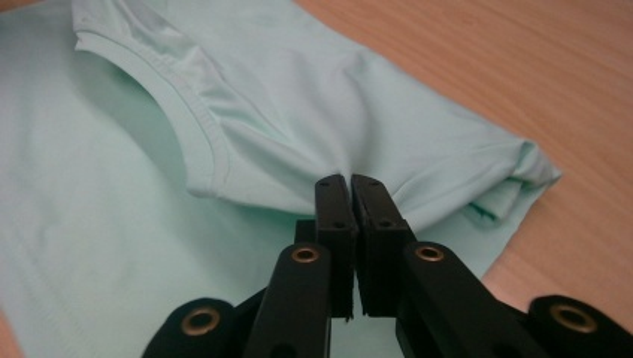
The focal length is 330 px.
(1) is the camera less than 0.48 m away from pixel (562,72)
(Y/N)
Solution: Y
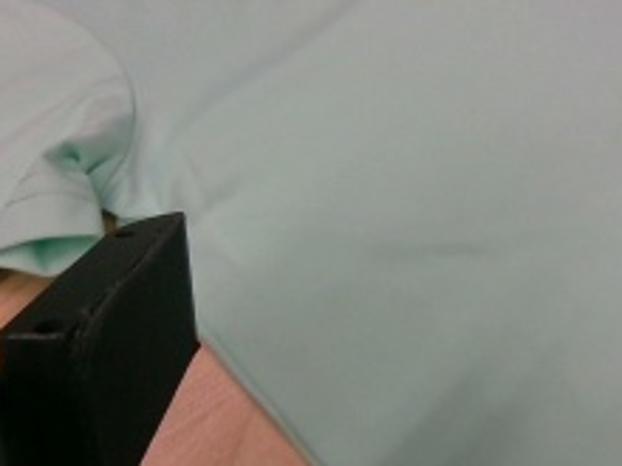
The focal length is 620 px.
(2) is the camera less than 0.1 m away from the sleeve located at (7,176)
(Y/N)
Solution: N
